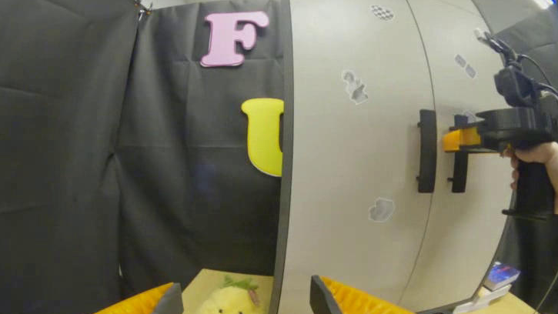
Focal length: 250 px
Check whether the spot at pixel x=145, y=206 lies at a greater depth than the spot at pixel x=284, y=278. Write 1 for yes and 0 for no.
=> 1
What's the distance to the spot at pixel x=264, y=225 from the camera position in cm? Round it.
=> roughly 90 cm
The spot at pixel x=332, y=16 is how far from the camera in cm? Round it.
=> roughly 40 cm
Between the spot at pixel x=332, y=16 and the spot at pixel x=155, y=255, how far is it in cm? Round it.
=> roughly 109 cm
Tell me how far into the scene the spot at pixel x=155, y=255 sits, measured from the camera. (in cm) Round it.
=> roughly 86 cm
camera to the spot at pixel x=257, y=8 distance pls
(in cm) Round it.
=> roughly 96 cm
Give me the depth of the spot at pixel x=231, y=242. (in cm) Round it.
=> roughly 90 cm
